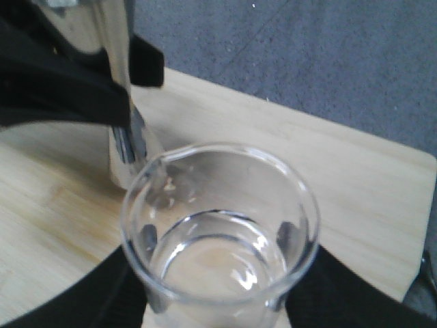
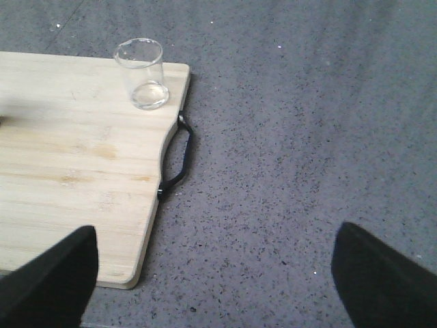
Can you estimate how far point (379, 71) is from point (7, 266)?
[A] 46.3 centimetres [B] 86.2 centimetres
A

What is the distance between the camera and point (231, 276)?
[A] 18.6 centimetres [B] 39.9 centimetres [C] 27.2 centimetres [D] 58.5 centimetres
C

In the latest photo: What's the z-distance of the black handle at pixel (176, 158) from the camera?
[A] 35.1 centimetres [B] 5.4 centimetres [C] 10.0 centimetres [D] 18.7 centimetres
A

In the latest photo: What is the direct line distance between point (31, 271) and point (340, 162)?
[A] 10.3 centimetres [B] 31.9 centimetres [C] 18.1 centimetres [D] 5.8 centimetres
B

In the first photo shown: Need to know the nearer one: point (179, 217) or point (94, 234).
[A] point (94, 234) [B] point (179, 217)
B

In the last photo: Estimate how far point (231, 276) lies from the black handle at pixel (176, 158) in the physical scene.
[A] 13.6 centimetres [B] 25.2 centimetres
A

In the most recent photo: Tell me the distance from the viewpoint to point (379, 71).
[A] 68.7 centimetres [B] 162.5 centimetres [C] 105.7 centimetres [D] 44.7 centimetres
D

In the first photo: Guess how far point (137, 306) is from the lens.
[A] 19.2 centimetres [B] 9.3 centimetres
B

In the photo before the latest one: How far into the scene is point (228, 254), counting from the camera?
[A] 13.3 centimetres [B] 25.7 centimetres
A

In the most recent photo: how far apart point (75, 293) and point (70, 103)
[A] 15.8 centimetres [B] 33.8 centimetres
B

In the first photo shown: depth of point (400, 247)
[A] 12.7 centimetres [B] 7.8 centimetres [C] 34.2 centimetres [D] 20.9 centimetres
D

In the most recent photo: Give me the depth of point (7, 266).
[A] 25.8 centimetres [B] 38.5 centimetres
A

